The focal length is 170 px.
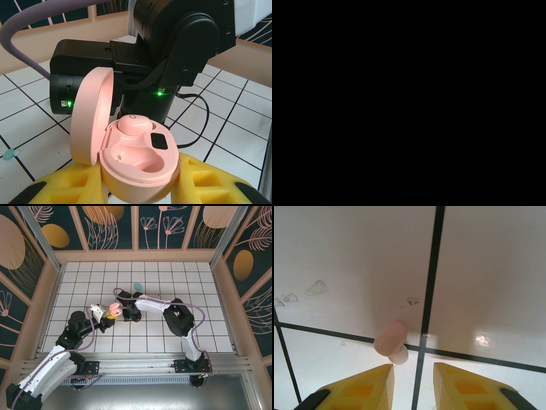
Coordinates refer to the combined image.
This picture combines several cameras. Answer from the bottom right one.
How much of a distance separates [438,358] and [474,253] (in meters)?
0.062

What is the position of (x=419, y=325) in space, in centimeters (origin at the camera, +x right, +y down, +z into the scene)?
(0.5, 0.9, 9.5)

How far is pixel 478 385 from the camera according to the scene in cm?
6.8

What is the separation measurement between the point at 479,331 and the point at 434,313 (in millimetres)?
26

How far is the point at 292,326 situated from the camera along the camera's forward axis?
0.368ft

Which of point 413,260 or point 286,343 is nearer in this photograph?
point 413,260

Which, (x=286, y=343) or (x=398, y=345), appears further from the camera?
(x=286, y=343)

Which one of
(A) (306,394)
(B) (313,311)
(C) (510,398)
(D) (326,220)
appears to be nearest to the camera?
(C) (510,398)

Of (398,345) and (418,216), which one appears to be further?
(398,345)

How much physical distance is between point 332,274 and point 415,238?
0.049 metres

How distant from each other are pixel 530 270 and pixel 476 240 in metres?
0.027

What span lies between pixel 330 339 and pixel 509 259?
112 millimetres

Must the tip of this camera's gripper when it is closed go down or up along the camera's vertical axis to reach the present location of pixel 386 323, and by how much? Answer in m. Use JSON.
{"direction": "up", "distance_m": 0.027}

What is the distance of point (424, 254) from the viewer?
0.258 feet

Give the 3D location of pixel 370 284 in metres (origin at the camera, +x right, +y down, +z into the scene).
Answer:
(-0.021, -0.014, 0.090)

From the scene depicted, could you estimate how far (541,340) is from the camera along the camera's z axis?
0.086m

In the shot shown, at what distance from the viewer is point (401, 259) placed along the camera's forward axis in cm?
8.2

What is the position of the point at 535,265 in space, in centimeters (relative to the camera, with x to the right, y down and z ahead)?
(5.5, -2.0, 7.2)

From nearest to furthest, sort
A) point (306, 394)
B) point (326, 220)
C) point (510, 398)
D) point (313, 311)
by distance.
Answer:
point (510, 398) → point (326, 220) → point (313, 311) → point (306, 394)

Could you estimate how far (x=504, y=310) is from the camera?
83 millimetres

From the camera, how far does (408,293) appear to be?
88mm

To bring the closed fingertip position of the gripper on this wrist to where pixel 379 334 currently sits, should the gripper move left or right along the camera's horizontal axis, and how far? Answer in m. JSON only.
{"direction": "left", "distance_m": 0.020}

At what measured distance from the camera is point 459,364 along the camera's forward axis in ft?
0.330

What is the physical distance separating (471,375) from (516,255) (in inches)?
2.20

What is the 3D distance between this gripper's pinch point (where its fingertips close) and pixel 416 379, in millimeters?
22

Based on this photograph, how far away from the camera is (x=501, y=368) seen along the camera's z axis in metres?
0.097

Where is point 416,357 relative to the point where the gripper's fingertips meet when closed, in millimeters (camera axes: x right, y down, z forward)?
(2, -5, 11)
